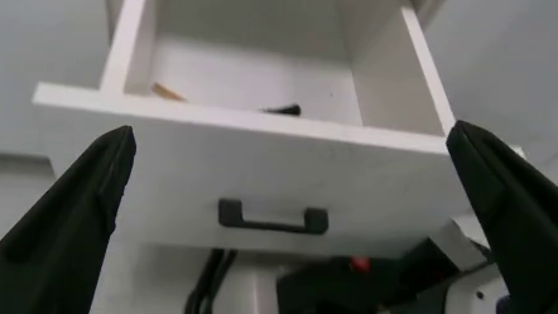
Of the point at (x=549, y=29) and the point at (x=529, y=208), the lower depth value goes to the point at (x=529, y=208).
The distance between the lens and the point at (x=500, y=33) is 519 millimeters.
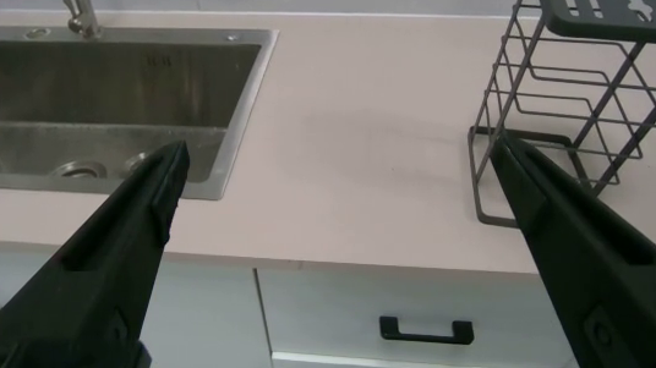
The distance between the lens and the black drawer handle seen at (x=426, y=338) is 444 millimeters.
